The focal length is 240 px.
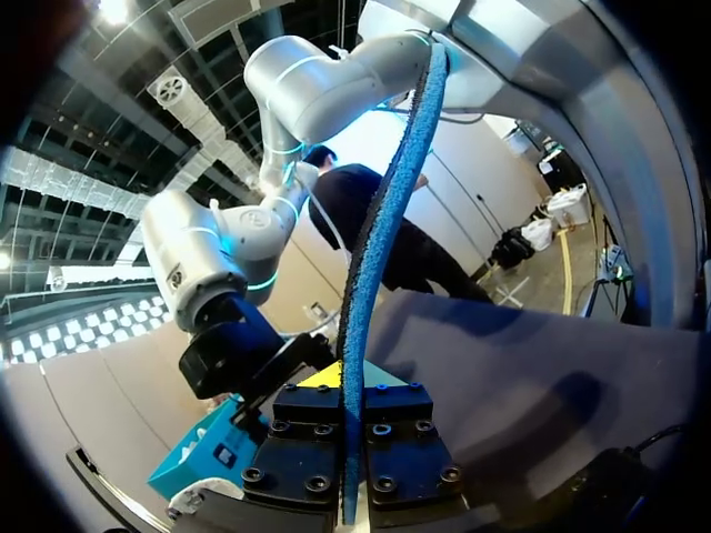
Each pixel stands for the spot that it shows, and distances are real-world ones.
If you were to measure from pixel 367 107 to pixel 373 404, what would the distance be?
0.341 meters

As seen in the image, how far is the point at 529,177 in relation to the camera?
1.937m

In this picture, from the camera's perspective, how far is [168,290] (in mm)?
181

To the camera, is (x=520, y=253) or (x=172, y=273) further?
(x=520, y=253)

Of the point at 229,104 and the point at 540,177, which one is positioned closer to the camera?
the point at 540,177

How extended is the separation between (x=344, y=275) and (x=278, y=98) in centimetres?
197.8

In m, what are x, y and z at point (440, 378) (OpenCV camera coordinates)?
(0.130, 0.159, 0.310)

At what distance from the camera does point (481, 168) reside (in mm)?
1989

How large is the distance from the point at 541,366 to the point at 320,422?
24.8 centimetres

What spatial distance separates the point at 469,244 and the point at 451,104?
1.991 m

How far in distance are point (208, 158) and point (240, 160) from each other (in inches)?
31.56

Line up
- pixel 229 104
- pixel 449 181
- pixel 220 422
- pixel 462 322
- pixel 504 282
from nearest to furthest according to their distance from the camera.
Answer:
pixel 462 322
pixel 220 422
pixel 504 282
pixel 449 181
pixel 229 104

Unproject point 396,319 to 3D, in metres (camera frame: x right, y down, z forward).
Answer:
(0.125, 0.140, 0.678)

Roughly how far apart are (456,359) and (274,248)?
1.043 feet

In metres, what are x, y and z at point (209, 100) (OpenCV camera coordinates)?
(-2.798, -3.324, 2.978)

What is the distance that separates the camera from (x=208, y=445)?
339mm

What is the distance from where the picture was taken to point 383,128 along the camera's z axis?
1615 millimetres

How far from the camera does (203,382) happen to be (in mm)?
120

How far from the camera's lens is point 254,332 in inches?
6.93

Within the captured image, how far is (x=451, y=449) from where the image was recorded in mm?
181

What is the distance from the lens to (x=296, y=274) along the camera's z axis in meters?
2.246

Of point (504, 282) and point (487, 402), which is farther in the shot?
point (504, 282)

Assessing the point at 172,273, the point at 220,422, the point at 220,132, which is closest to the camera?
the point at 172,273
